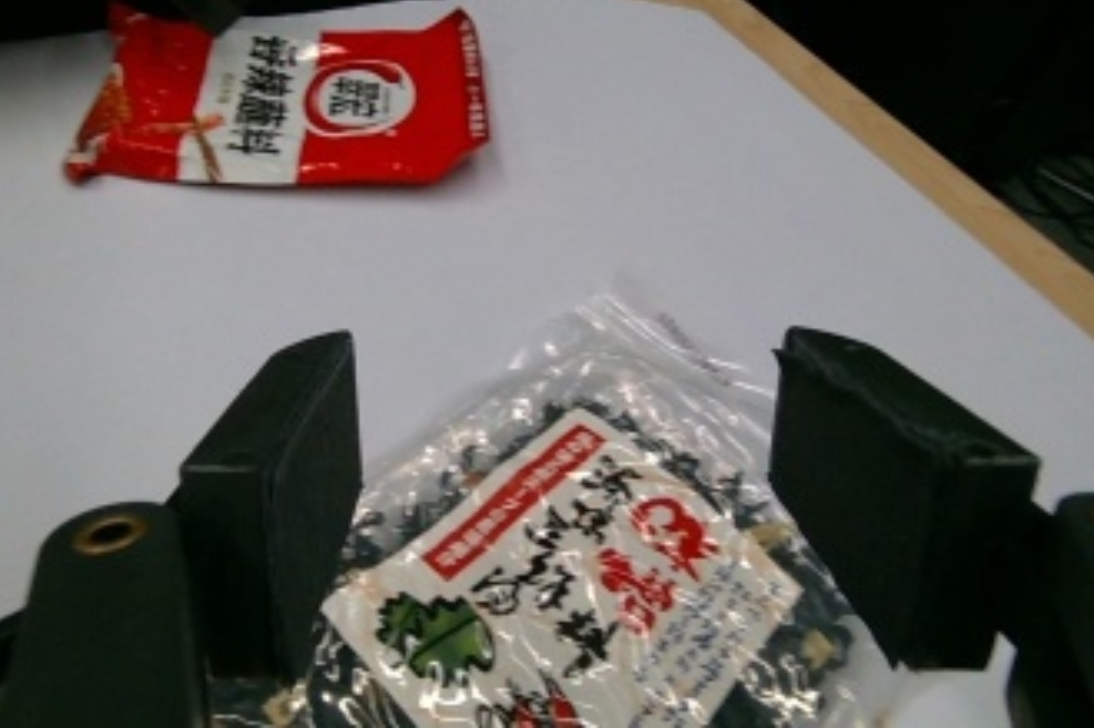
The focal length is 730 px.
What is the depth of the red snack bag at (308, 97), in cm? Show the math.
Real size ≈ 20.2 cm
Edges: (98, 95), (484, 99)
Apparent size = sqrt((484 - 98)^2 + (99 - 95)^2) = 386 px
Distance from the camera = focal length * real size / apparent size = 730 * 20.2 / 386 = 38.2 cm
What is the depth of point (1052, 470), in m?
0.301
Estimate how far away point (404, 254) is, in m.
0.348
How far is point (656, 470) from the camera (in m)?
0.260
